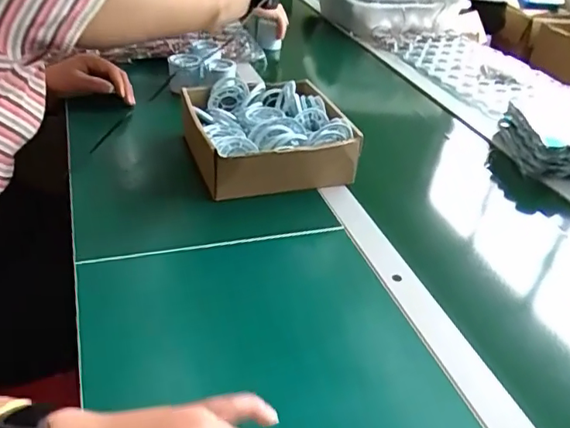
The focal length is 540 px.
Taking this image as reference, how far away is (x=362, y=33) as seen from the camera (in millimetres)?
1442

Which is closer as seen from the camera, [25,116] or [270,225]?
[270,225]

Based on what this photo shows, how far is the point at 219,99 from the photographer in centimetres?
80.2

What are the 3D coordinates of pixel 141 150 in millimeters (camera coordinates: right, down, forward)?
(-210, -92, 780)

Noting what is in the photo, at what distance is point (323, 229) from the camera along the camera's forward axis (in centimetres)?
63.1

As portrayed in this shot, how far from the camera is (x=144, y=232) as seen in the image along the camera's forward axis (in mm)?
662

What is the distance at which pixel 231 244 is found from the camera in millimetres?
598

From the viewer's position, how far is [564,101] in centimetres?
122.0

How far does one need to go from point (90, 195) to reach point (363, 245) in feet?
1.182

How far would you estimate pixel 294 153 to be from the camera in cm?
65.8

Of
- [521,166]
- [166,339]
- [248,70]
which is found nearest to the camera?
[166,339]

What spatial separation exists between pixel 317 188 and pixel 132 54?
1.665 feet

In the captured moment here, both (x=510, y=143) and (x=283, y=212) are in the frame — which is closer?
(x=283, y=212)

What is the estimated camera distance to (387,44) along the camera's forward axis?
1.344 m

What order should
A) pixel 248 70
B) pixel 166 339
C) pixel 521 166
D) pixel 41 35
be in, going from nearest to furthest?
pixel 41 35 < pixel 166 339 < pixel 521 166 < pixel 248 70

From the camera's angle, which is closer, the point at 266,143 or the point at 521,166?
the point at 266,143

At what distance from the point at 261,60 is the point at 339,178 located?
0.575 metres

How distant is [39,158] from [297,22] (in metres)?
1.893

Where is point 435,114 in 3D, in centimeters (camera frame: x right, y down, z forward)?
(48.7, -32.2, 174.0)

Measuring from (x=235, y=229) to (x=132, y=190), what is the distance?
19.2 centimetres

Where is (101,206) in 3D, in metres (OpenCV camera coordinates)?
(-0.241, -0.010, 0.698)

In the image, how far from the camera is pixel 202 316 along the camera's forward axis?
25.59 inches

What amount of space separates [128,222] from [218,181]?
0.443 ft
